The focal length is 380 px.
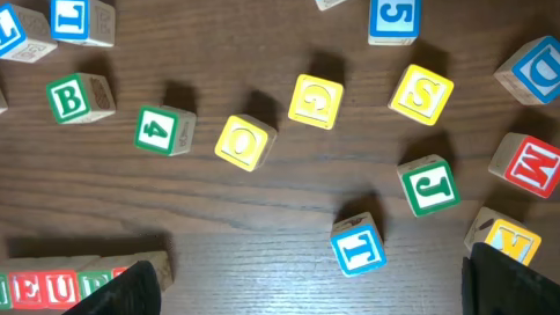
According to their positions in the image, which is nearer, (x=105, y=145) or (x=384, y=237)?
(x=384, y=237)

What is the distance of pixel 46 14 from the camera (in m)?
0.31

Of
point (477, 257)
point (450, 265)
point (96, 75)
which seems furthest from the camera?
point (96, 75)

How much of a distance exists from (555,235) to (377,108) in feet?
0.50

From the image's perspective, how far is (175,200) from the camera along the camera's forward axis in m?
0.30

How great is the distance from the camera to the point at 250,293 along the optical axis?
301 mm

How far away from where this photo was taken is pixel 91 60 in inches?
11.96

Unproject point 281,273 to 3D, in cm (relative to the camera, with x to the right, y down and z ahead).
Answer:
(0.2, 9.0, 29.4)

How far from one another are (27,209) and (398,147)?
31.2 cm

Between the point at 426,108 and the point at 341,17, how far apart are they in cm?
8.9

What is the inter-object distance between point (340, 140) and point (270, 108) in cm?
5.7

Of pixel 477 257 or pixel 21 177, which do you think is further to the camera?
pixel 21 177

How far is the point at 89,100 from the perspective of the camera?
277 mm

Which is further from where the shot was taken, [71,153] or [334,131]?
[71,153]

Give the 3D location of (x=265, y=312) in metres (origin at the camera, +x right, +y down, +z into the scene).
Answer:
(-0.011, 0.122, 0.301)

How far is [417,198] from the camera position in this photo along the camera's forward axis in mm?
236

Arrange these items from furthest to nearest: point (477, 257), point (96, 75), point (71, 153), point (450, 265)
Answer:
point (71, 153) > point (96, 75) > point (450, 265) > point (477, 257)

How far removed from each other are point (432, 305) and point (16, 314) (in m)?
0.35

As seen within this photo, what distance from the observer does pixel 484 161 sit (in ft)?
0.83

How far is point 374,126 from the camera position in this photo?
0.872 ft

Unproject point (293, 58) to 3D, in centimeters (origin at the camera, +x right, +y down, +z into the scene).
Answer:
(1.0, -7.2, 27.2)

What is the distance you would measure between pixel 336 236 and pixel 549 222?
14.9 centimetres

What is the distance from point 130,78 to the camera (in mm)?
299
